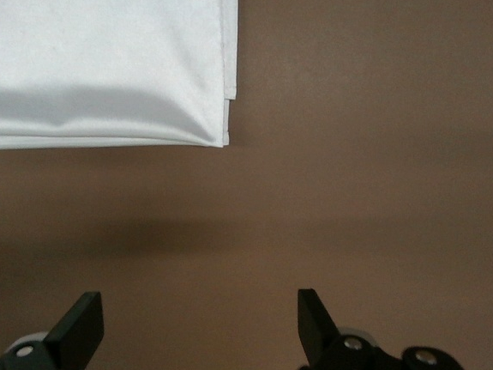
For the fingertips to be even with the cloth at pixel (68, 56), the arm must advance 11.6 cm.
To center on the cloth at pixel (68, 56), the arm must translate left.
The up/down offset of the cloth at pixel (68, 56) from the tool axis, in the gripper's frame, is 14.1 cm up.
